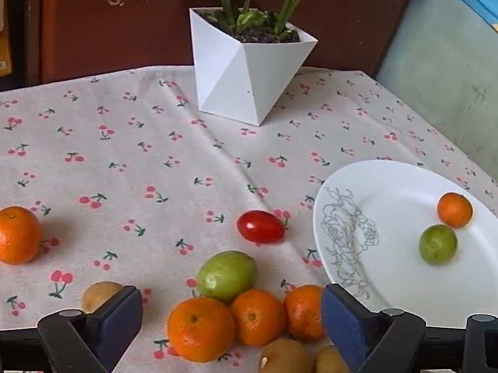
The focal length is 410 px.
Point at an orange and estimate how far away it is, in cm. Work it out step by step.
Location: (200, 327)
Endpoints: (166, 329), (235, 329)
Size in pixels = 235 - 166 = 69 px
Actual size ≈ 3.3 cm
Distance from the camera = focal length * actual size / size in pixels = 410 * 3.3 / 69 = 19.6 cm
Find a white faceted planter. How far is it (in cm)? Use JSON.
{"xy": [240, 80], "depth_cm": 32.7}
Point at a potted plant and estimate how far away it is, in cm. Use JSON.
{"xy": [249, 52], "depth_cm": 30.3}
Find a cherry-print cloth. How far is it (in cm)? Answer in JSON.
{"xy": [139, 184], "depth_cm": 27.8}
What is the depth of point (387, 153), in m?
0.387
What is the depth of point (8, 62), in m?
0.430
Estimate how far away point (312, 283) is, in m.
0.250
